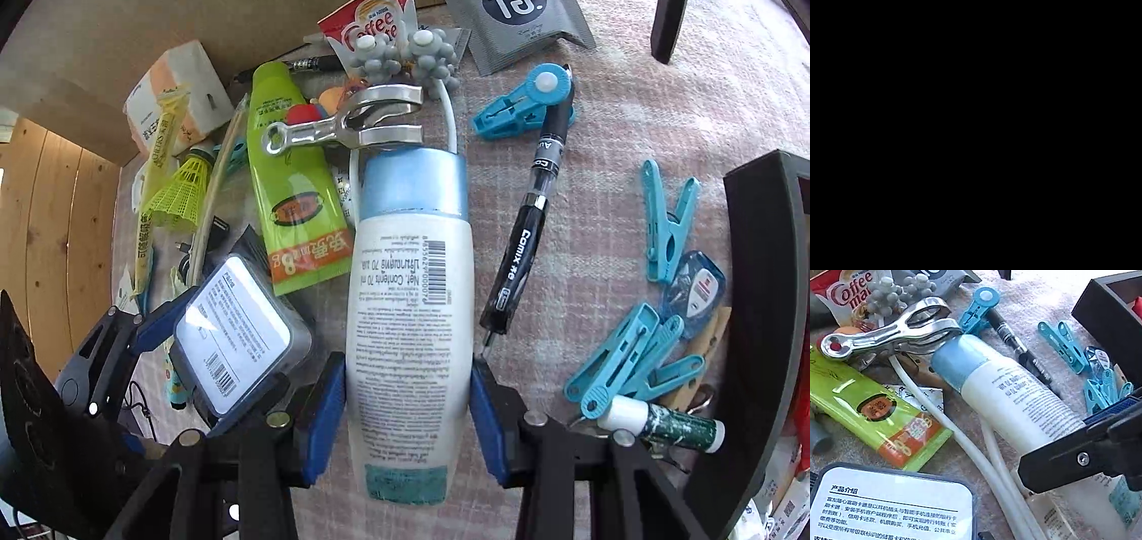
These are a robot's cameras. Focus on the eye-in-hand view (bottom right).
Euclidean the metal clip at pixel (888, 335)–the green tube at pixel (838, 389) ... 4.2 cm
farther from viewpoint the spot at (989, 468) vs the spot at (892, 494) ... the spot at (989, 468)
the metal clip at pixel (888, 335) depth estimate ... 16.3 cm
